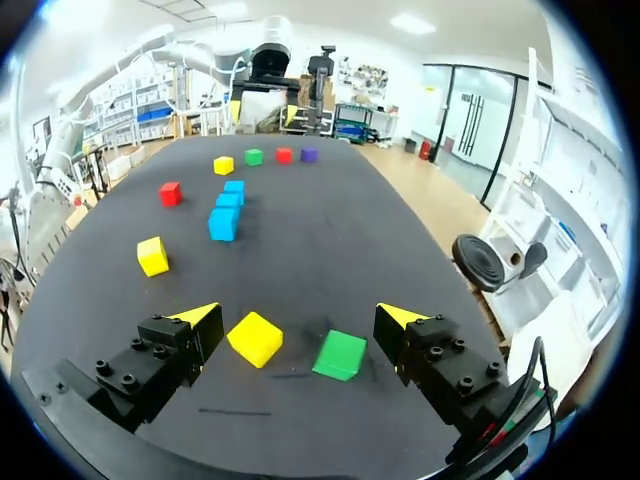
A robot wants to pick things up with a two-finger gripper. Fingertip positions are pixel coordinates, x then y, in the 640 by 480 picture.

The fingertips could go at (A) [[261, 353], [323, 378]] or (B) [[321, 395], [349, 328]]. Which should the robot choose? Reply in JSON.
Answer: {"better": "B", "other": "finger_hits_object"}

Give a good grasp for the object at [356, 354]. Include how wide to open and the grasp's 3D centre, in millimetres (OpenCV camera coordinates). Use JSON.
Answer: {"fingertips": [[306, 349], [366, 368]], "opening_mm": 54, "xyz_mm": [25, 105, 150]}

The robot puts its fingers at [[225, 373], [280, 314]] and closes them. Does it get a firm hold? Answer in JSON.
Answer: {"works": true}

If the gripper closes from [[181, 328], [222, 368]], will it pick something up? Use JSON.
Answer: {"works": false, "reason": "misses"}

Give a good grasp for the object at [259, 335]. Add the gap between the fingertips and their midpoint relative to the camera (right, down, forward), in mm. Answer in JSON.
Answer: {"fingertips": [[233, 326], [283, 364]], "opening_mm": 54, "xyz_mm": [-40, 94, 154]}

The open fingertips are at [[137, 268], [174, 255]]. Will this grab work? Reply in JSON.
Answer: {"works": true}

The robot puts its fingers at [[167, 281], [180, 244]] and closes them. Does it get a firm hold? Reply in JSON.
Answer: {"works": false, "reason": "slips"}

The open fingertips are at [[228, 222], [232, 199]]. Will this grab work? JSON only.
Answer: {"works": false, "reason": "too_narrow"}

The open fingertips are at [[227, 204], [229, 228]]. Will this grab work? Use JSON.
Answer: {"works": false, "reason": "too_narrow"}

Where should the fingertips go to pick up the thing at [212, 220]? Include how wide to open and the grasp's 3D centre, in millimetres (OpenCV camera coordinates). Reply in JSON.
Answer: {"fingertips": [[202, 215], [256, 209]], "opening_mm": 82, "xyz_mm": [-111, -29, 296]}

